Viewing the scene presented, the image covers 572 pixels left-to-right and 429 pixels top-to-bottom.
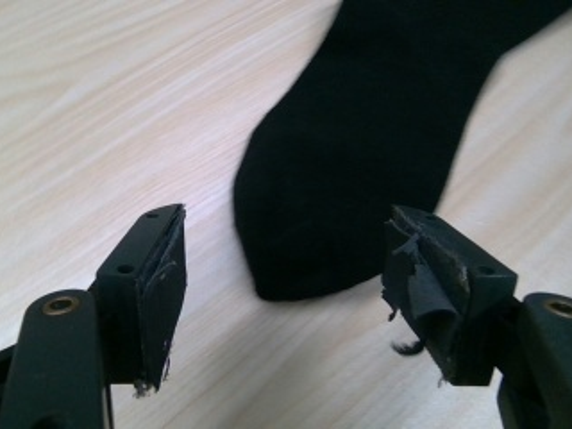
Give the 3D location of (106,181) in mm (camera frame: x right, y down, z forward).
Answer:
(-76, -14, 157)

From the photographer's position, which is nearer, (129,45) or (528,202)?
(528,202)

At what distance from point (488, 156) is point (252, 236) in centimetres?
11.1

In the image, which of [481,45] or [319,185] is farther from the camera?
[481,45]

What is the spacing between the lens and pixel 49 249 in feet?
0.462

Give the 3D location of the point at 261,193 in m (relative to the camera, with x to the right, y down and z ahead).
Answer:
(-0.010, -0.008, 0.157)

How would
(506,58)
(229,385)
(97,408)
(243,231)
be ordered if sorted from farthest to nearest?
(506,58) > (243,231) > (229,385) > (97,408)

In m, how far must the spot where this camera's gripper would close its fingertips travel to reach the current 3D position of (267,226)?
0.036

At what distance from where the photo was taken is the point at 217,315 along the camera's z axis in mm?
134

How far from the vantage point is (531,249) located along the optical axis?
0.514ft

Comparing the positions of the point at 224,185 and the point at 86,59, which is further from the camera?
the point at 86,59

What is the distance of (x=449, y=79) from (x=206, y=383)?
0.179 metres

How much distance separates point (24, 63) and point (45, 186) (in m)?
0.082

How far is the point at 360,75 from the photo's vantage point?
197 millimetres

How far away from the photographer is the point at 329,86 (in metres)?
0.192

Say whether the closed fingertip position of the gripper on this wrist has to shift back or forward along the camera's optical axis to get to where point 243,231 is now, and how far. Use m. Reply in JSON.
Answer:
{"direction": "forward", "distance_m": 0.034}

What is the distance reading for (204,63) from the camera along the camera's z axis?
19.5cm

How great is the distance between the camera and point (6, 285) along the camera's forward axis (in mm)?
133

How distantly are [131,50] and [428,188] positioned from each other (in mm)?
162

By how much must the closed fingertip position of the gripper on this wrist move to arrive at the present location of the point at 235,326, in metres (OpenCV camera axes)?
(-0.018, 0.031, 0.019)

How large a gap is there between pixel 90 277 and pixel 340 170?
0.107 metres

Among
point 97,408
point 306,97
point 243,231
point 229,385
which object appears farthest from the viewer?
point 306,97

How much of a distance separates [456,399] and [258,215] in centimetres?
9.1

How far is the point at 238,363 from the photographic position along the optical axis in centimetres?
12.7

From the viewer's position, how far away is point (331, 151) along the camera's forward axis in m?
0.171

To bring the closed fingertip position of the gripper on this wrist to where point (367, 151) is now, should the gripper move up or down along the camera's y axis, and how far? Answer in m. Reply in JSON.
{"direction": "up", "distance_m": 0.035}

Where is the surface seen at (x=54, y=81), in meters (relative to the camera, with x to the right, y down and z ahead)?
(-0.115, -0.066, 0.183)
